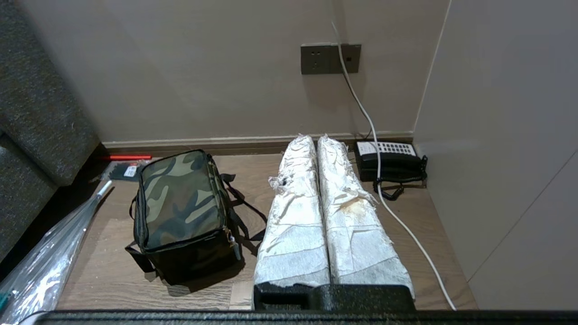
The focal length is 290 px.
Prompt: closer one? point (484, 271) / point (34, 101)
Response: Point (484, 271)

Prompt: What's the depth of point (111, 236) in this frame (cm)?
Response: About 88.4 centimeters

Prompt: Straight-line distance, point (291, 114) to point (34, 101) (cm)?
Response: About 73.4 centimeters

Prompt: From this vantage point, how far off is point (501, 303) (cm)?
Response: About 60.6 centimeters

Prompt: How far away does point (210, 139) sit from the point where this was shot (cm)?
Response: About 108.2 centimeters

Prompt: Is point (291, 114) in excess of 60 centimeters from the lens? Write 1 for yes and 0 for no.
Response: 1

Prompt: Determine the distance from point (210, 139) to point (484, 271). In cm, please.
Response: About 91.5 centimeters

Prompt: How far from the camera would you say point (140, 230) is (cm)?
Response: About 68.7 centimeters

